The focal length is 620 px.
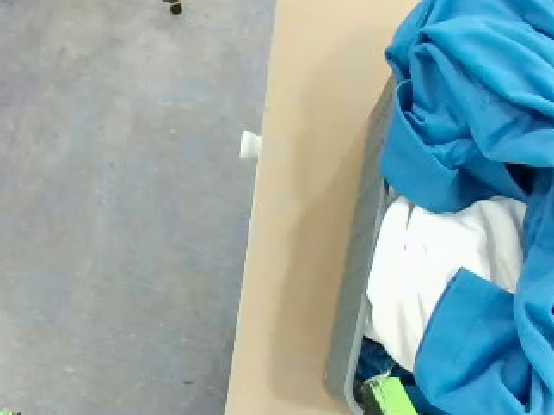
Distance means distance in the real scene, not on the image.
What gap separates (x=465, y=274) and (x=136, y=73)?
126.4 cm

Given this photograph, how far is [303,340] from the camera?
529 mm

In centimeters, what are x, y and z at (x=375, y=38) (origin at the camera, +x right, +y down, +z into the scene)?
(10.2, -17.0, 61.2)

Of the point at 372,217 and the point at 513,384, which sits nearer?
the point at 513,384

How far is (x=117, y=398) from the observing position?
1306mm

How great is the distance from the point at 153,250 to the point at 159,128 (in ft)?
0.986

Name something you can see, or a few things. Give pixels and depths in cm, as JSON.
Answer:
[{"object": "blue tops", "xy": [518, 185], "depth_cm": 44.2}]

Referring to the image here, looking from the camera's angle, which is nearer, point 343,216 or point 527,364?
point 527,364

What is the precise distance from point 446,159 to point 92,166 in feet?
3.841

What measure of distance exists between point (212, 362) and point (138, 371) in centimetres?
16.7

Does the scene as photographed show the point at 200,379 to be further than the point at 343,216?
Yes

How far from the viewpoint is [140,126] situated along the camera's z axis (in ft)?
4.835

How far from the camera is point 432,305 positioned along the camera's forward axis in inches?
16.21

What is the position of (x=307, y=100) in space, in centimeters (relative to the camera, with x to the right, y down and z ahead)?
(2.9, -10.1, 58.5)

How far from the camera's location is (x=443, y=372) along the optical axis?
39.4 centimetres

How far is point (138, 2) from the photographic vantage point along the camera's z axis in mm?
1562

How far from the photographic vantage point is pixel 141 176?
1.441 meters

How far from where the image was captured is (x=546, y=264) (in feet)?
1.251
